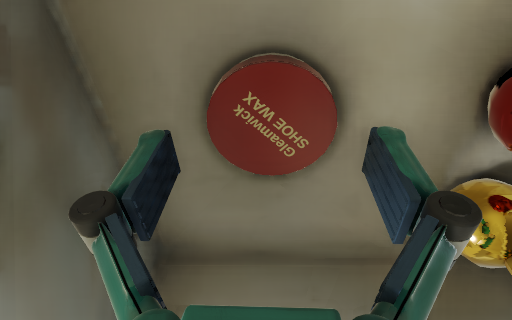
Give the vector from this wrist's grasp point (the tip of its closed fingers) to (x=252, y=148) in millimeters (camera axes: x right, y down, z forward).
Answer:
(-8, -4, 31)

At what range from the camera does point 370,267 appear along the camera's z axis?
246 mm

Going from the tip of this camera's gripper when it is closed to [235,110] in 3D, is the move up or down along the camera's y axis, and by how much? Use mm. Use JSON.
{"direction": "up", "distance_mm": 23}

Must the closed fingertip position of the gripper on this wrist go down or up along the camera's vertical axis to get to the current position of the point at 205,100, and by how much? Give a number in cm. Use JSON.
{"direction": "up", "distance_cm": 3.2}

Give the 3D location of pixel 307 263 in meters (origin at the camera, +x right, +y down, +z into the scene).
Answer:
(0.044, 0.089, 0.253)

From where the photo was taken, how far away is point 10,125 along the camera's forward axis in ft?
0.40

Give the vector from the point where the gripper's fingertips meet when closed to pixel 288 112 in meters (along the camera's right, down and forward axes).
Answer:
(0.011, -0.022, 0.016)

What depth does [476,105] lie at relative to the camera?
6.61 inches

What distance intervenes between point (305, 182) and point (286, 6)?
115 millimetres

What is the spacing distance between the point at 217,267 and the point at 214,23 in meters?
0.20

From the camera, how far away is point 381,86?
0.16 m

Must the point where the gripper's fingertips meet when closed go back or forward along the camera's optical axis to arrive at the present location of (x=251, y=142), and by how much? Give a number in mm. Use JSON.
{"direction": "forward", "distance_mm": 29}

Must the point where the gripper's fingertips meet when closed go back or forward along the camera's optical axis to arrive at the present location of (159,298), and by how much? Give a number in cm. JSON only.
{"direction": "back", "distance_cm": 5.1}

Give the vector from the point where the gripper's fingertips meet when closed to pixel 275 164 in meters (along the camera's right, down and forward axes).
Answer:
(0.006, 0.006, 0.038)

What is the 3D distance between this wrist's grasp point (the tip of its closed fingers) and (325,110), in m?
0.04

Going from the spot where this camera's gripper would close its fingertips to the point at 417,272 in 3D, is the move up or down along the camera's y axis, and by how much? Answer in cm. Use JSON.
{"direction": "down", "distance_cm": 3.1}

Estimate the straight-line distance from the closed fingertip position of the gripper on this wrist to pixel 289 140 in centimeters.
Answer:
3.1

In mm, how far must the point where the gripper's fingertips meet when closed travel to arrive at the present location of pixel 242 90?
35

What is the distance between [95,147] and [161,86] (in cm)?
5.5

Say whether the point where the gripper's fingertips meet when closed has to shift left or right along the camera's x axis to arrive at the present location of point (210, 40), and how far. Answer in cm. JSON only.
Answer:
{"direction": "left", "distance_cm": 3.0}
